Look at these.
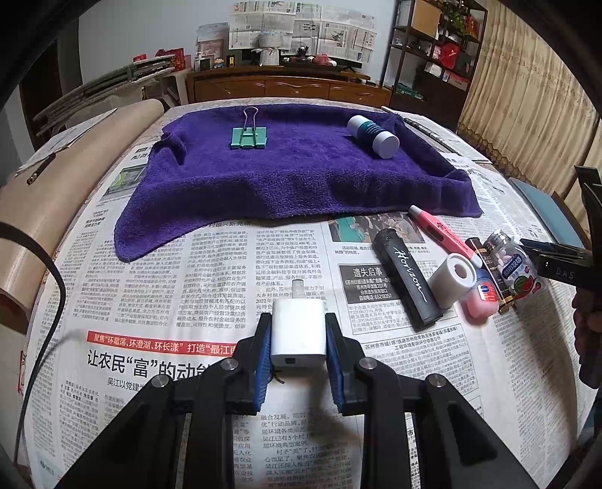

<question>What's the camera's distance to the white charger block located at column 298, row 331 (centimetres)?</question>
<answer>Maybe 9.9 centimeters.</answer>
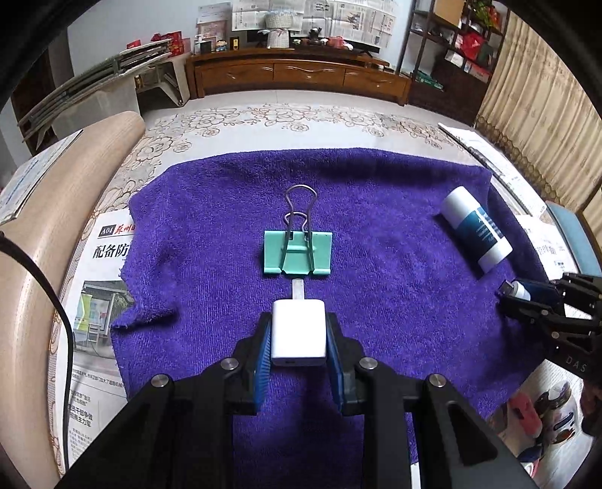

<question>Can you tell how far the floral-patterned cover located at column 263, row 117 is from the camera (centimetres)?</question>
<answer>It's about 27.9 centimeters away.</answer>
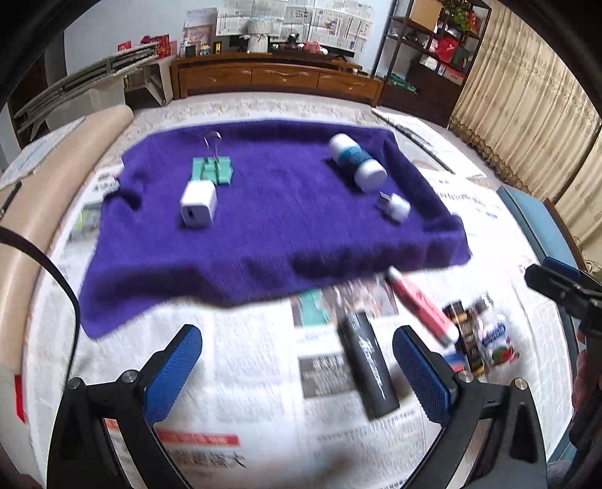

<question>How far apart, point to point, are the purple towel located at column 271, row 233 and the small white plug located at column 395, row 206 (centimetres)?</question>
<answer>About 12.8 centimeters, straight-line.</answer>
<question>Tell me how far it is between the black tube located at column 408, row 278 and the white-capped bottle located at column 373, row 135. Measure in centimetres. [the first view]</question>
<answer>Roughly 20.1 centimeters.</answer>
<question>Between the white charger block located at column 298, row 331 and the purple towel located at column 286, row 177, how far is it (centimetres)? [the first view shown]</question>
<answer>Around 11.0 centimeters.</answer>
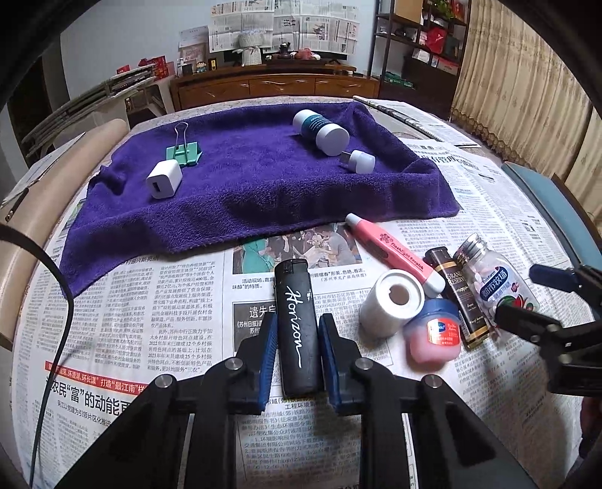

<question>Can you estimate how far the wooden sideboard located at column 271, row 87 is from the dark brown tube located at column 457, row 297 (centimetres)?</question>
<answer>206.5 centimeters or so.</answer>
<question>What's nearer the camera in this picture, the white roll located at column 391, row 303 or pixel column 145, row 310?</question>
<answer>The white roll located at column 391, row 303 sits closer.</answer>
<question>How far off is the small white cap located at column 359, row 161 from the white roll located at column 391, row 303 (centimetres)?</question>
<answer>About 15.2 centimeters.</answer>
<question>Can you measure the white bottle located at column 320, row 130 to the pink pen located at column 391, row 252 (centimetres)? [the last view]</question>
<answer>Estimated: 15.4 centimeters.</answer>
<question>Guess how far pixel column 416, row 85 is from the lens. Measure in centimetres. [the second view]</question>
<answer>Close to 143.4 centimeters.</answer>
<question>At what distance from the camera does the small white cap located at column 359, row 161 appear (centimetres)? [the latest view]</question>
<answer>20.2 centimeters, roughly.</answer>
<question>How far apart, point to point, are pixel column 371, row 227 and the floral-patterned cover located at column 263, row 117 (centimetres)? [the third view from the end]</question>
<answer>Best guess: 23.3 centimeters.</answer>
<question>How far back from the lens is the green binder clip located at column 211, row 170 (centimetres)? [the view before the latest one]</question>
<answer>21.3 centimeters.</answer>
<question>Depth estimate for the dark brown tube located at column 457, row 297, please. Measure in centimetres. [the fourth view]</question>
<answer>12.9 centimeters.</answer>
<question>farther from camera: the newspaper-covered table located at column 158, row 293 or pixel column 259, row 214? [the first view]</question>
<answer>Pixel column 259, row 214 is deeper.</answer>
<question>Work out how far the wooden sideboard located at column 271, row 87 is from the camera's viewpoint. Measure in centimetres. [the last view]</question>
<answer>That's 152.4 centimeters.</answer>
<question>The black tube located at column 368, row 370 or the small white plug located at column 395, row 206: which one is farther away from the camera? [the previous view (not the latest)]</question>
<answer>The small white plug is the more distant one.</answer>
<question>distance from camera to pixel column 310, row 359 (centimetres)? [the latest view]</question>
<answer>The depth is 10.6 centimeters.</answer>
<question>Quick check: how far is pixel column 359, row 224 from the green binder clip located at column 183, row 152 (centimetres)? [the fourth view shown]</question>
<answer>It's about 20.6 centimeters.</answer>
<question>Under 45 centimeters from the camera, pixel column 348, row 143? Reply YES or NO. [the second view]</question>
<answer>YES</answer>
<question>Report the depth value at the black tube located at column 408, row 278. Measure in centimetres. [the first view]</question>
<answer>Roughly 14.4 centimeters.</answer>
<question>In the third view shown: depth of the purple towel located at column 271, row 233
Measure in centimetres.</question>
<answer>Roughly 19.4 centimeters.</answer>
